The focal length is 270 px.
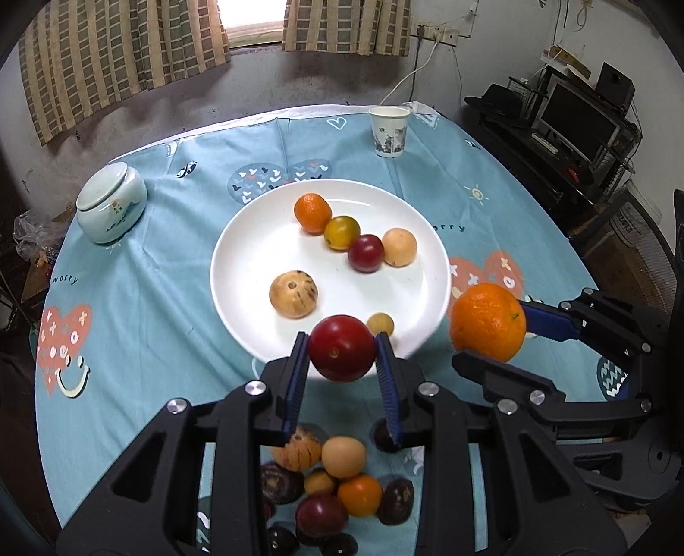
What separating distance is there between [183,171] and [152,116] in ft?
2.260

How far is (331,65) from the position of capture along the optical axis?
2.586 ft

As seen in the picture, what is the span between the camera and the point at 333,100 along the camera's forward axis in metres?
0.926

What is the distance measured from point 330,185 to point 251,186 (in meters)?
0.130

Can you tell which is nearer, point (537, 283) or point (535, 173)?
point (537, 283)

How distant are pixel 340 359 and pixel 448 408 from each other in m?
0.049

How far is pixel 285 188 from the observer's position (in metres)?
0.325

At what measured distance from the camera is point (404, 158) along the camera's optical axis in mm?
431

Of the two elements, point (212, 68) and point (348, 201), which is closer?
point (348, 201)

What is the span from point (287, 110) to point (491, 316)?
1.973ft

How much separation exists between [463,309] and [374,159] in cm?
37.7

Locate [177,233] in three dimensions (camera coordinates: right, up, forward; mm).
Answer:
(-226, 60, 311)

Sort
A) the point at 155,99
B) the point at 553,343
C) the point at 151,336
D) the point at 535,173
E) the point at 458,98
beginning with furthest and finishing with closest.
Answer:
the point at 458,98 → the point at 535,173 → the point at 155,99 → the point at 553,343 → the point at 151,336

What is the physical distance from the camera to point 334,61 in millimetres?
772

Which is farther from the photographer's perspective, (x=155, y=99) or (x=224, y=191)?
(x=155, y=99)

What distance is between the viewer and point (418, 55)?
0.787 m

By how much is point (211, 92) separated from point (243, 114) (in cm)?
16.9

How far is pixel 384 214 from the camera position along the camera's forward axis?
332 millimetres

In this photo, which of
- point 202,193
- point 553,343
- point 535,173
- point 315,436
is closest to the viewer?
point 315,436

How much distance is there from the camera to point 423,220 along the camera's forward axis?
0.308 meters

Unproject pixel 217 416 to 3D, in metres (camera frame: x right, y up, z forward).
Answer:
(-0.039, -0.044, 0.069)

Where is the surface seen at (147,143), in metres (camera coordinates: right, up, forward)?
(-0.800, 0.543, 0.762)

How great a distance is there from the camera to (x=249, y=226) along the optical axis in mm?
299
